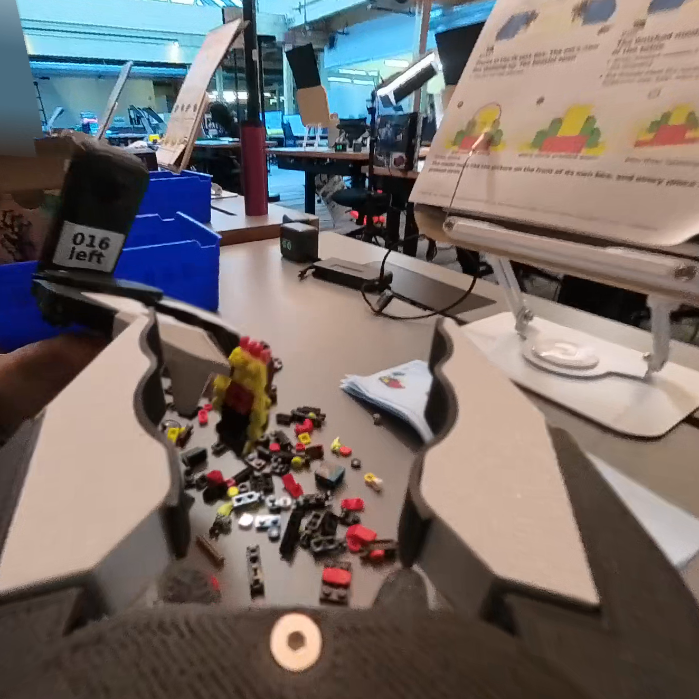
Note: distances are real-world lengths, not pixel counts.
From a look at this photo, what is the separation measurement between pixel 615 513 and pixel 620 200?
340mm

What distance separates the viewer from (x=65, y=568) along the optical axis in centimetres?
5.6

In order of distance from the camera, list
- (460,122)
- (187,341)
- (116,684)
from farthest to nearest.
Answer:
(460,122)
(187,341)
(116,684)

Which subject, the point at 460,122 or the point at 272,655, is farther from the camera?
the point at 460,122

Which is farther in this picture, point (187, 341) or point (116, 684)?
point (187, 341)

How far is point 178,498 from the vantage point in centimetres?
6.9

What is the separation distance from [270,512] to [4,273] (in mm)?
382

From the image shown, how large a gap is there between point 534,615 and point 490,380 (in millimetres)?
53

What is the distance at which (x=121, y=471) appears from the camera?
0.071m

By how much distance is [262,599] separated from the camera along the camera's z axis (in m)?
0.228

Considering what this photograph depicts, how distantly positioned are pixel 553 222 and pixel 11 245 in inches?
23.25

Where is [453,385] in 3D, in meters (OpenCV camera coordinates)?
(0.023, 0.008, 0.102)

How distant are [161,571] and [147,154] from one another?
1360mm

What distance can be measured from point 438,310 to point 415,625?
0.549 m

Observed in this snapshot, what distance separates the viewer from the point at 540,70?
40.7 centimetres

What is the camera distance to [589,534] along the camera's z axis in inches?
2.80

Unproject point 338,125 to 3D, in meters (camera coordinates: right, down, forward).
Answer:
(-0.112, -1.678, 3.202)

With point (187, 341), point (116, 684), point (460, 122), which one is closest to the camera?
point (116, 684)

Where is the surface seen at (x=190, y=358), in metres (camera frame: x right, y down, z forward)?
(-0.073, 0.004, 0.185)

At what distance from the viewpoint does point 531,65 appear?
0.414 meters

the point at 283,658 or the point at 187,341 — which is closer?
the point at 283,658

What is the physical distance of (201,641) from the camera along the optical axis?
4.8 cm

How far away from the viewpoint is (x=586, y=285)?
2.098 meters
